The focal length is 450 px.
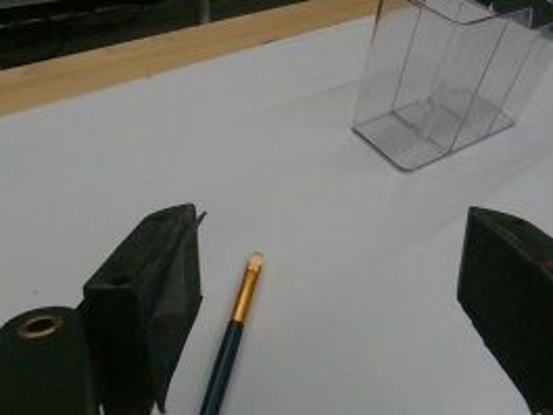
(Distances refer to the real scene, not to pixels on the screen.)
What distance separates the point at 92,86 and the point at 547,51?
1.114 ft

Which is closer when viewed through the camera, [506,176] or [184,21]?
[506,176]

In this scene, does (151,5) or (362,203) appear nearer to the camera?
(362,203)

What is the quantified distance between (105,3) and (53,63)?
70.38 inches

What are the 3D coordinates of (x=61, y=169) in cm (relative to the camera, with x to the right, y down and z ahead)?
(-13.1, -2.3, 27.8)

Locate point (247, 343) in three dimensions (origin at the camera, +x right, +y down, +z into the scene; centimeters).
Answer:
(-1.3, 6.3, 20.8)

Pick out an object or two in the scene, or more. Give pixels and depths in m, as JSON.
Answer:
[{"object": "thin dark-handled brush", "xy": [226, 359], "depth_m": 0.197}]

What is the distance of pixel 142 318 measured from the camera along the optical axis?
0.071 metres

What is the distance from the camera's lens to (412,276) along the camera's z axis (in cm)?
24.2

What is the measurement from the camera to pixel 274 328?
8.43 inches

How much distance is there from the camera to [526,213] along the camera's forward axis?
11.15 inches

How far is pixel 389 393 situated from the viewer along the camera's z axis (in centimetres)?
19.6

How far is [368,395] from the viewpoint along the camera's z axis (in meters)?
0.195

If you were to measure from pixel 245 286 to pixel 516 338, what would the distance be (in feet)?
0.505

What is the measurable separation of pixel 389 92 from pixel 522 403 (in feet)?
0.620

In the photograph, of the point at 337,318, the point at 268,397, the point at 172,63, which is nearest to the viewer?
the point at 268,397

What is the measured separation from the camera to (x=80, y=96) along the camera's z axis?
333 millimetres

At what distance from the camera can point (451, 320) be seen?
0.225 meters
